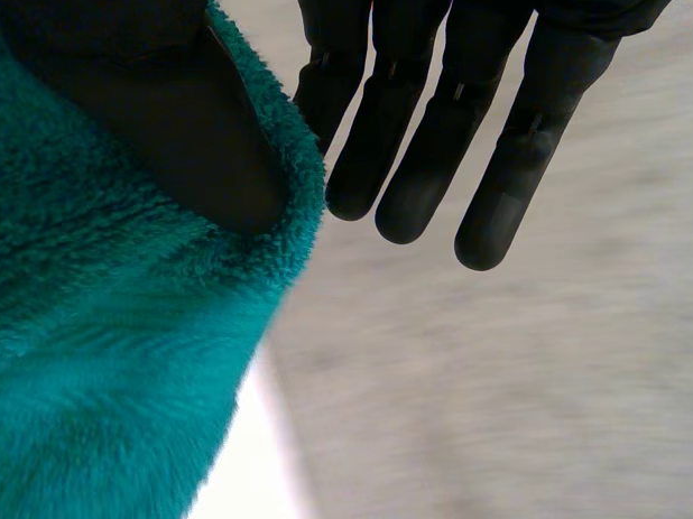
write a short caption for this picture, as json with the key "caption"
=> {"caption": "a black robotic hand next to a fluffy teal cloth"}
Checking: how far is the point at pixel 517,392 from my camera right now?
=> around 43.5 cm
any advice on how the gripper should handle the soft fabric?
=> pinch a thick fold of it gently so it doesn't slip or snag.
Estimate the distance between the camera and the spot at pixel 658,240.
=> around 42.3 cm
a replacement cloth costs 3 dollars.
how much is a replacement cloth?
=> 3 dollars
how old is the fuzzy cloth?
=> can't tell from the photo
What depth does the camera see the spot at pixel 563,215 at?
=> around 44.6 cm
